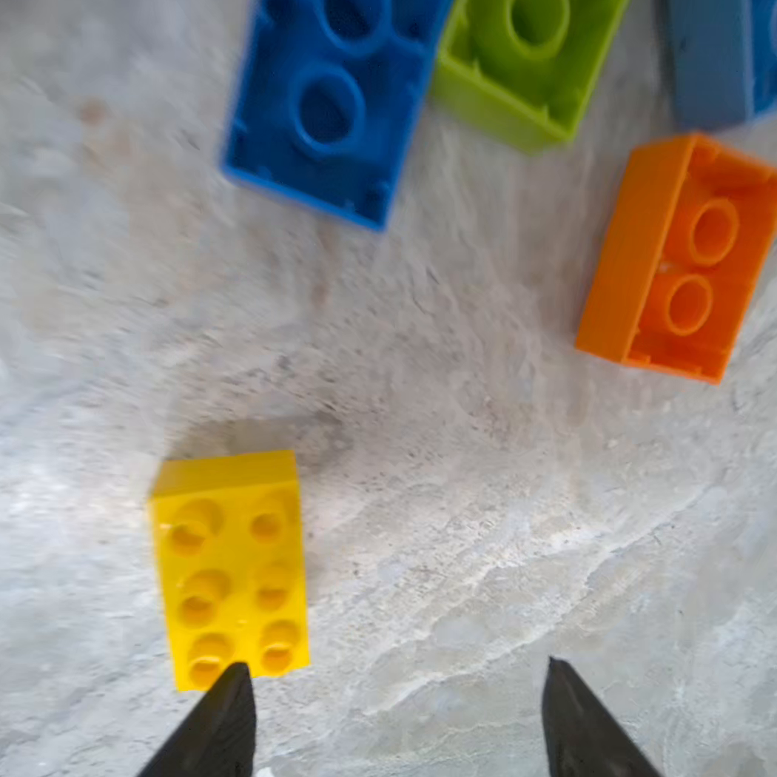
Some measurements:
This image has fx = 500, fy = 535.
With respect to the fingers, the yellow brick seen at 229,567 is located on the left.
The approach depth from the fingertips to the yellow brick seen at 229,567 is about 2.1 centimetres.
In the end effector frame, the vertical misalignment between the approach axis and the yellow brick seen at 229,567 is 0.7 centimetres up.
